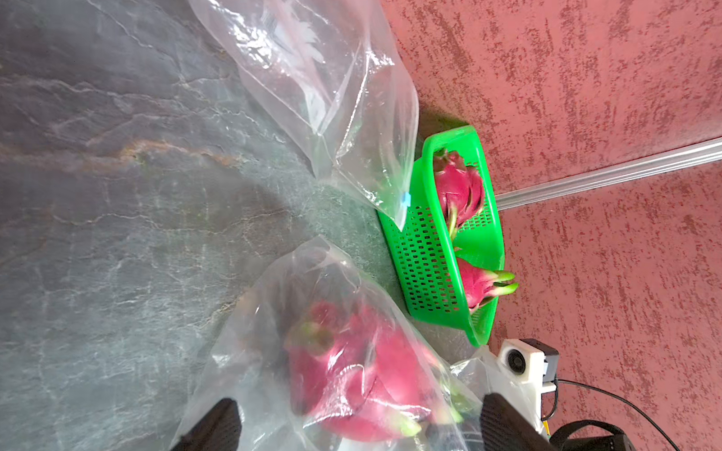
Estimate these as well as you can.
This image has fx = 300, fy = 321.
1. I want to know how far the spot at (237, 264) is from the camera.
22.6 cm
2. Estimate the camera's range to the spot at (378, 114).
29.1 cm
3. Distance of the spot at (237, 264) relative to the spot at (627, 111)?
71.9 cm
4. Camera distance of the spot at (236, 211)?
23.5 cm
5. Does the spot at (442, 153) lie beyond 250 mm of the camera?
yes
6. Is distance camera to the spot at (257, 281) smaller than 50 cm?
yes
